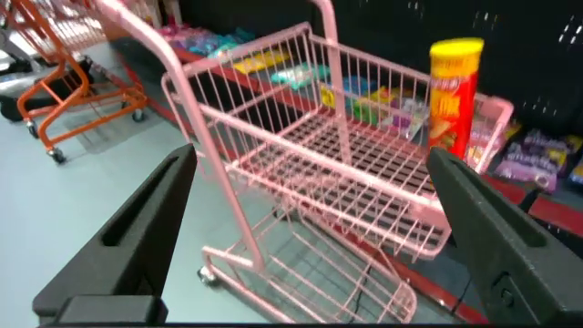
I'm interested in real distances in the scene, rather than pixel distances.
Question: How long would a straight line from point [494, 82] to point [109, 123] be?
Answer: 1.850m.

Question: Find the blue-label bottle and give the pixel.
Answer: Blue-label bottle not visible.

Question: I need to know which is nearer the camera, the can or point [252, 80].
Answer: The can.

